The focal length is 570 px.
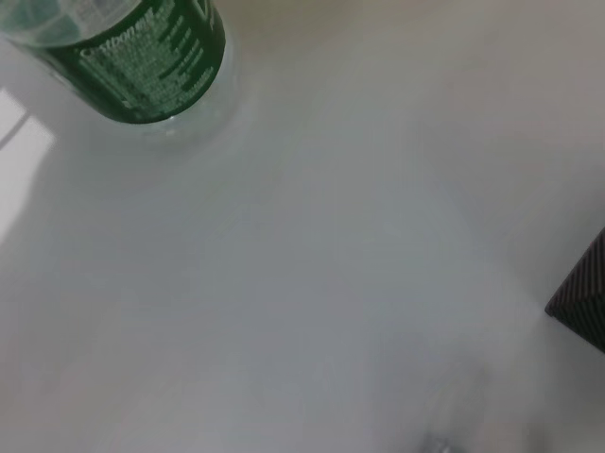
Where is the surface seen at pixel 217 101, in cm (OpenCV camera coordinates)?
(-3.7, -5.1, 23.3)

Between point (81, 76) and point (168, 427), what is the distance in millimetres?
124

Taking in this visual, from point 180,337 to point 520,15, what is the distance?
17.9cm

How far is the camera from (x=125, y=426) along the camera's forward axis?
21.0 centimetres

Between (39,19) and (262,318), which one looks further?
(262,318)

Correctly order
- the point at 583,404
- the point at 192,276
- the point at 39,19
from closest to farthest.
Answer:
the point at 39,19
the point at 583,404
the point at 192,276

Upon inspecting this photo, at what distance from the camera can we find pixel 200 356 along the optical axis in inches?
8.33

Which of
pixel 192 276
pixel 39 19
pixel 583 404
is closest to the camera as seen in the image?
pixel 39 19

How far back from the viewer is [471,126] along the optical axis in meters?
0.22

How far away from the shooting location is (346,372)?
0.20 m

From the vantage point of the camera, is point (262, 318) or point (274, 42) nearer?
point (262, 318)

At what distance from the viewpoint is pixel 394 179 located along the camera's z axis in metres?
0.22

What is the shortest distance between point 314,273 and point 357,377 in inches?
1.58

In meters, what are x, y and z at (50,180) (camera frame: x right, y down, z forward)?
(-0.106, -0.019, 0.237)

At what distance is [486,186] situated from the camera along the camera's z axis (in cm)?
21.0

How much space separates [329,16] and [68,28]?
116 millimetres

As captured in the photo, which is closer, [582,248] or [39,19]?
[39,19]

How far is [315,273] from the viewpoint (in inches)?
8.35

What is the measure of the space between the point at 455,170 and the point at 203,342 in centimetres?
11.3

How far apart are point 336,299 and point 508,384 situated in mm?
65

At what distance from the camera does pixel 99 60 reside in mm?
163

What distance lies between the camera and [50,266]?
0.750 feet

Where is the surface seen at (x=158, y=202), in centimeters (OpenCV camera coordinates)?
(-6.0, -1.0, 22.8)
